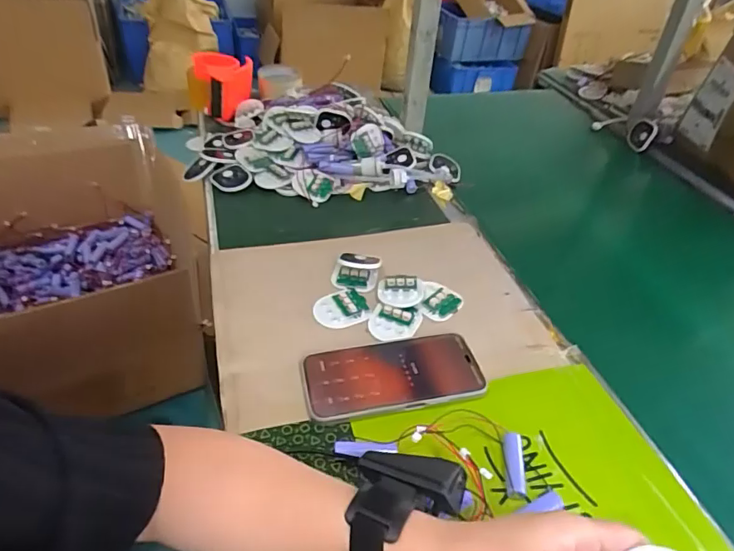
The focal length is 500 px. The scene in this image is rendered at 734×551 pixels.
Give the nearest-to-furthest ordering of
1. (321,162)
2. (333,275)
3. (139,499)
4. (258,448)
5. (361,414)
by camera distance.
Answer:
(139,499)
(258,448)
(361,414)
(333,275)
(321,162)

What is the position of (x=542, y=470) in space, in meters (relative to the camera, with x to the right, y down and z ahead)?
(0.140, 0.156, 0.404)

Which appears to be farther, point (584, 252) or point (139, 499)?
point (584, 252)

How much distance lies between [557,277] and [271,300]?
28.60 inches

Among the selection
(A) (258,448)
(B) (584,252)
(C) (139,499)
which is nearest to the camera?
(C) (139,499)

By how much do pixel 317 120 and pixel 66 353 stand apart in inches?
18.25

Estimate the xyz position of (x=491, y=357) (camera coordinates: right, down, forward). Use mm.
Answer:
(121, 80, 490)

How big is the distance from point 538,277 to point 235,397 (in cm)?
84.2

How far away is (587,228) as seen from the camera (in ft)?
3.387

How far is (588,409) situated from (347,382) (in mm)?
222

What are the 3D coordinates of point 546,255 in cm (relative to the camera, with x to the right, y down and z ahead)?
(39.5, -4.3, 111.1)

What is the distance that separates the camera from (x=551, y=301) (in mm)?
1048

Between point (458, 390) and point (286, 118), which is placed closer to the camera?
point (458, 390)

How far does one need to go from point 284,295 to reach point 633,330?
65.4 centimetres

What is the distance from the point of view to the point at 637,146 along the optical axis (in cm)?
90.9

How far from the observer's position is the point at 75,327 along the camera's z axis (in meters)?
0.563

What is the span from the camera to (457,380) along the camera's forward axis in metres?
0.452

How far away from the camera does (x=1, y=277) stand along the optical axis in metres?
0.777

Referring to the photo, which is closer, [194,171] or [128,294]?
[128,294]

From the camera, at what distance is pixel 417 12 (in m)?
0.696

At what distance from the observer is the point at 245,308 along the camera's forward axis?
52.6 centimetres

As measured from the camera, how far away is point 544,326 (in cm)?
53.1

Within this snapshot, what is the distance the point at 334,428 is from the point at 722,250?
688 mm
